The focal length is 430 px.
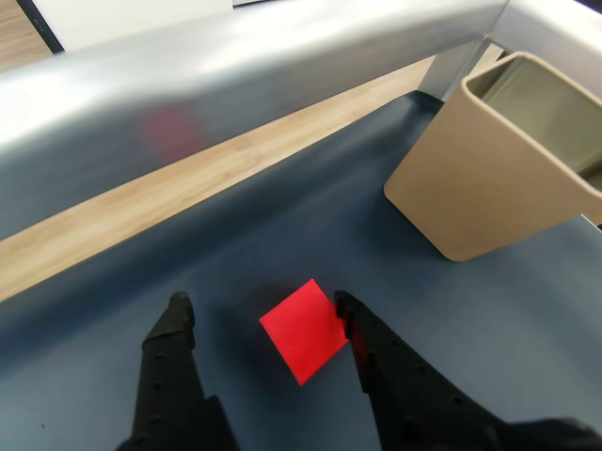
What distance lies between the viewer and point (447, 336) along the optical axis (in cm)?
19.8

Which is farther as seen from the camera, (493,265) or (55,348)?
(493,265)

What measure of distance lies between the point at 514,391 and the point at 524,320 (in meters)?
0.04

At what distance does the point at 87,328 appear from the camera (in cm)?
17.6

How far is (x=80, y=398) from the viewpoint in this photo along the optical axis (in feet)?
0.51

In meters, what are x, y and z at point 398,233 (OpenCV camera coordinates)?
(0.059, 0.011, 0.234)

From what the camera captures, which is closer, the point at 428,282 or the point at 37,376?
the point at 37,376

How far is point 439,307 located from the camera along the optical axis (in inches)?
8.19

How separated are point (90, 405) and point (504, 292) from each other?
0.22 m

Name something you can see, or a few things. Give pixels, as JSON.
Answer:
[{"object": "small matte red cube", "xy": [303, 331]}]

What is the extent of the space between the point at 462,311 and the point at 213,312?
128mm

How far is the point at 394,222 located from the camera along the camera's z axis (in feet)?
0.78

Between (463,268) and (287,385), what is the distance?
119 millimetres

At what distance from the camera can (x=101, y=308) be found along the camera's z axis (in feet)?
0.60

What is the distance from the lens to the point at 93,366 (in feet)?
0.54

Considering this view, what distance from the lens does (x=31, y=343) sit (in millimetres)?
165

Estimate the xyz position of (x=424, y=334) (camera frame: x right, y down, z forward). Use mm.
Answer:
(65, 60, 198)
